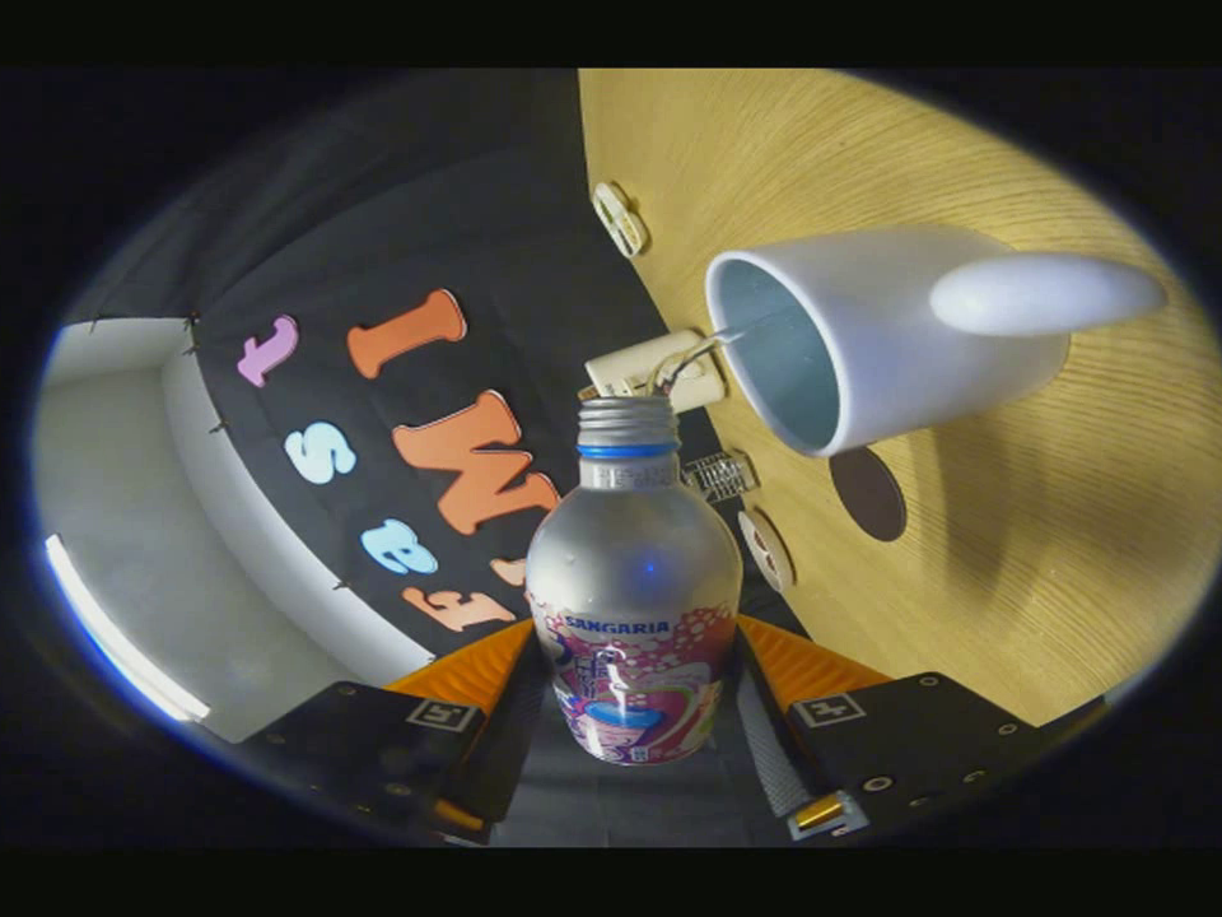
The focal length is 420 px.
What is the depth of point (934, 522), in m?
0.148
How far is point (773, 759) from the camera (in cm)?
6.5
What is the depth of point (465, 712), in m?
0.071
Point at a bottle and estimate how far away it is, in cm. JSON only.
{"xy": [632, 552], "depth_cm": 9.7}
